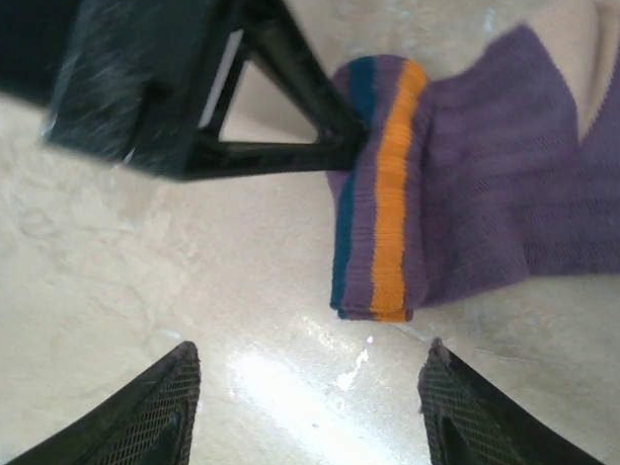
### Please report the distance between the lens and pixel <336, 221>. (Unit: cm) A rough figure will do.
15 cm.

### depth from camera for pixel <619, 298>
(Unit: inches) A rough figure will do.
5 in.

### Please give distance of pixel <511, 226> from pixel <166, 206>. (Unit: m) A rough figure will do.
0.17 m.

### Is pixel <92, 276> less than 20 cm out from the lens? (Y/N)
N.

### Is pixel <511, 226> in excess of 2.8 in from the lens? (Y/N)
Y.

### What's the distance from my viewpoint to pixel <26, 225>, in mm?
281 mm.

